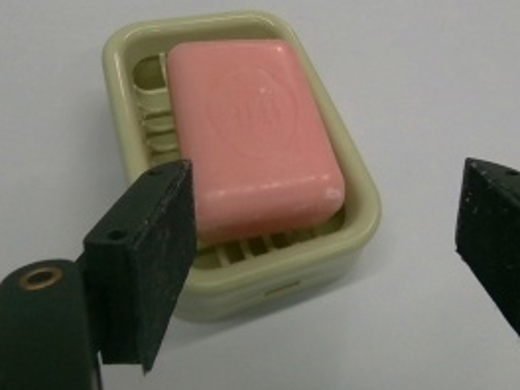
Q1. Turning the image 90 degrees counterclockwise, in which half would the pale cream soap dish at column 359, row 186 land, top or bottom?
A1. Top

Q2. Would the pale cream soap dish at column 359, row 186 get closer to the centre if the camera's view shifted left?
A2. No

